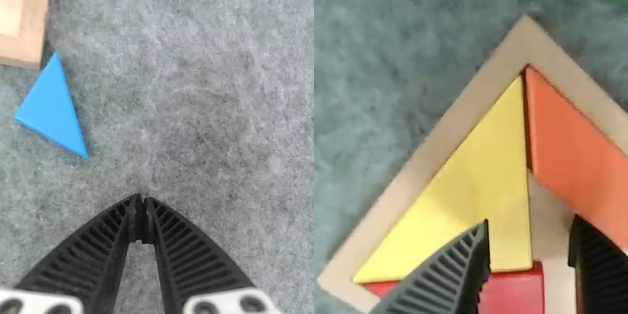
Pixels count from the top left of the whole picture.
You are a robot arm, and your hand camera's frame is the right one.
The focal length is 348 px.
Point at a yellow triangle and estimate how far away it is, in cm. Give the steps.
Pixel: (468, 200)
Opposite edges: (433, 177), (530, 255)
Apparent size = √((530 - 433)² + (255 - 177)²) = 124 px
Physical size ≈ 4.4 cm
Distance = focal length × physical size / apparent size = 348 × 4.4 / 124 = 12.3 cm
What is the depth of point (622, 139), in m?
0.113
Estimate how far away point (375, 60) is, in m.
0.109
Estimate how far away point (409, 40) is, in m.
0.107
